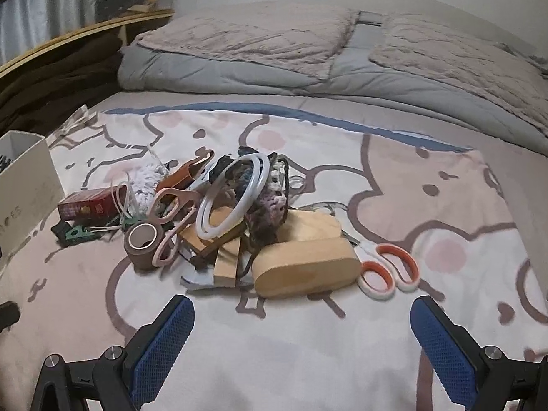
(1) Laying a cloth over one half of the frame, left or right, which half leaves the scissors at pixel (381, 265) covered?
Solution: Right.
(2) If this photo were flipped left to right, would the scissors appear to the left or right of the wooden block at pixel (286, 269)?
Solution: Left.
